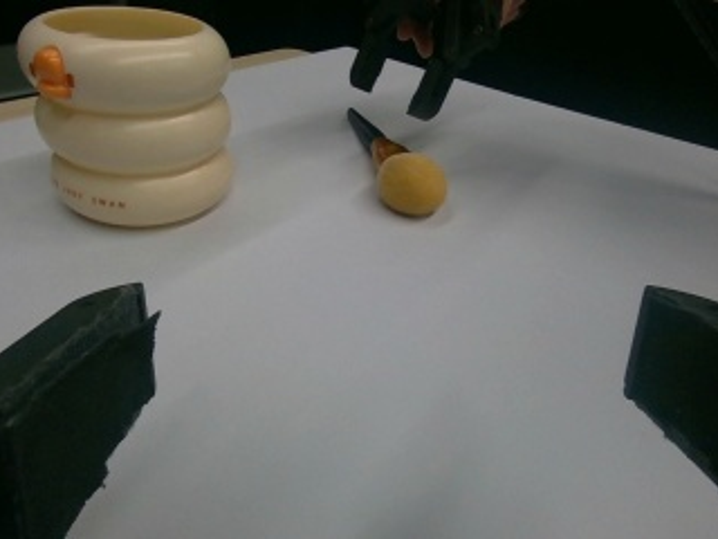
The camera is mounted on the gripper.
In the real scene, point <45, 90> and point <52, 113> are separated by 1.7 cm, point to point.
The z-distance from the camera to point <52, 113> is 23.6 cm.
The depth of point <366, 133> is 40.8 cm.
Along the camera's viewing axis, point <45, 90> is 22.1 cm out.
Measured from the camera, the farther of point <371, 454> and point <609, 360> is point <609, 360>.
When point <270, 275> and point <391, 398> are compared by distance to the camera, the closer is point <391, 398>.
